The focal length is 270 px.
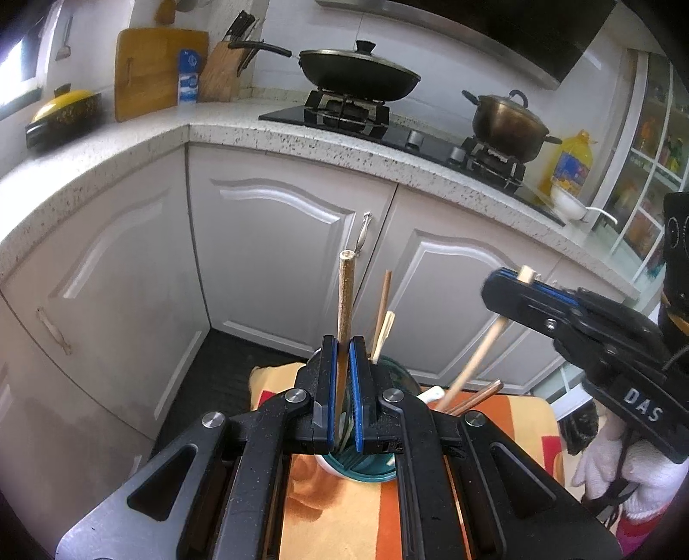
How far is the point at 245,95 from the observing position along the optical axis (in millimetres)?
758

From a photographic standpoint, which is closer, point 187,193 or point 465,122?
point 187,193

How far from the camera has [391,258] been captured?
56.9 centimetres

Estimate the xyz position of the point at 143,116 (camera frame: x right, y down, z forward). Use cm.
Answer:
(-53.1, -44.5, 45.6)

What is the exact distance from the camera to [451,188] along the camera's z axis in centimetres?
41.9

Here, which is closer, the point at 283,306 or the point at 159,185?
the point at 159,185

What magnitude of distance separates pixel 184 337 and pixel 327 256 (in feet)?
1.68

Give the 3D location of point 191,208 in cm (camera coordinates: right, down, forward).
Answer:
(-36.3, -17.9, 55.5)

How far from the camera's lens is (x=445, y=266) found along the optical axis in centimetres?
55.8

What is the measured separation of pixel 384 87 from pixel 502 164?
40.4 cm

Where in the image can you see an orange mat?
(344, 517)

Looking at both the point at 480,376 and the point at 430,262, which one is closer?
the point at 430,262

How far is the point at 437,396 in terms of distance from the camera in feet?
0.72

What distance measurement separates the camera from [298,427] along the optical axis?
7.0cm

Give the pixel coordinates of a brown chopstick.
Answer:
(345, 301)

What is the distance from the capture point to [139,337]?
46.4 cm

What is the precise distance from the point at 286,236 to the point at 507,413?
0.58 m

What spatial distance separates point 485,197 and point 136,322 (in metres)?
0.75

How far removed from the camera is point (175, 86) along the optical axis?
0.52 m
